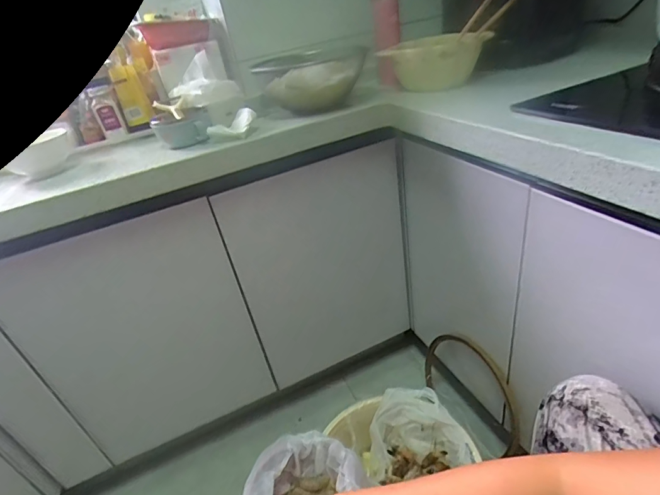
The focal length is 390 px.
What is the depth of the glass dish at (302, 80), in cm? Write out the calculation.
Opposite edges: (250, 72), (367, 56)
Actual span ≈ 23.6 cm
Span in the image = √((367 − 250)² + (72 − 56)²) = 118 px
Distance from the camera = focal length × actual span / span in the image = 390 × 23.6 / 118 = 78.0 cm
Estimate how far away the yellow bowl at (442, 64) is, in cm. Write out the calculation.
Opposite edges: (376, 55), (494, 35)
Actual span ≈ 24.6 cm
Span in the image = √((494 − 376)² + (55 − 35)²) = 120 px
Distance from the camera = focal length × actual span / span in the image = 390 × 24.6 / 120 = 80.0 cm
